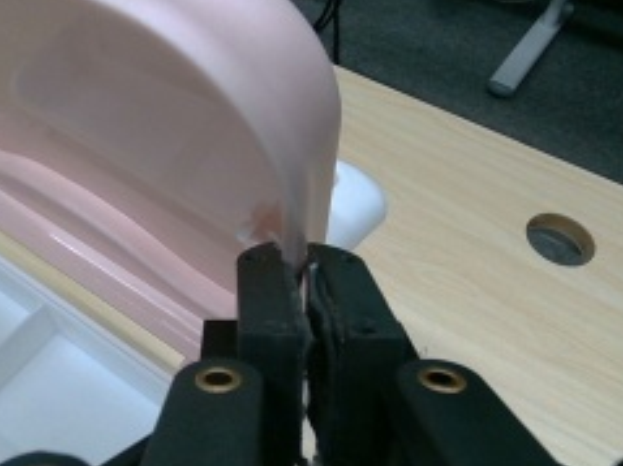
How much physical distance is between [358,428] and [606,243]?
16.40 inches

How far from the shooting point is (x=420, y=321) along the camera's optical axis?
1.249 feet

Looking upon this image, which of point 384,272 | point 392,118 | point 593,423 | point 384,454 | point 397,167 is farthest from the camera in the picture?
point 392,118

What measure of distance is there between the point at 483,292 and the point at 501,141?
15.6 cm

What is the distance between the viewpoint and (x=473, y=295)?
0.40 m

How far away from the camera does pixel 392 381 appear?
2.89 inches

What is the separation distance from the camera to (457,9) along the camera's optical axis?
180.1cm

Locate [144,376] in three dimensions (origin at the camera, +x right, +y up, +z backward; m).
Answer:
(-0.065, -0.056, -0.214)

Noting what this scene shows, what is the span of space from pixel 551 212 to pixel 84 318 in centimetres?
36.1

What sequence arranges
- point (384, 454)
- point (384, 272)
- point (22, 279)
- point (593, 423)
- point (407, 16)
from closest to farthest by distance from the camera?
1. point (384, 454)
2. point (22, 279)
3. point (593, 423)
4. point (384, 272)
5. point (407, 16)

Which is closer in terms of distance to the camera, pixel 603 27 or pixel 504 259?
pixel 504 259

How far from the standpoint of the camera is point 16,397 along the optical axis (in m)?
0.21

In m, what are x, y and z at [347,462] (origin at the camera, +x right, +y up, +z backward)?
(0.005, -0.032, -0.078)

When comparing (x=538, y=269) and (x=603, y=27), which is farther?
(x=603, y=27)

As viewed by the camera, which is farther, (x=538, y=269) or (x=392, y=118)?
(x=392, y=118)

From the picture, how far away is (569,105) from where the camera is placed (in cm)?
154.9

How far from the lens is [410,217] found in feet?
1.43

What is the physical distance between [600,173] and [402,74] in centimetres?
54.3

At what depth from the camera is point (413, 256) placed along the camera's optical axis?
1.354 feet

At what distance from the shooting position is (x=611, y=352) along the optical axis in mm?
383

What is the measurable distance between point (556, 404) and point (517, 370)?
2.8 centimetres

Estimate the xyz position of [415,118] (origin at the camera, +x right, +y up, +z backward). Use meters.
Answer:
(0.087, 0.098, -0.504)

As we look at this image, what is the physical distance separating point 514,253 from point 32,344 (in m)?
0.33
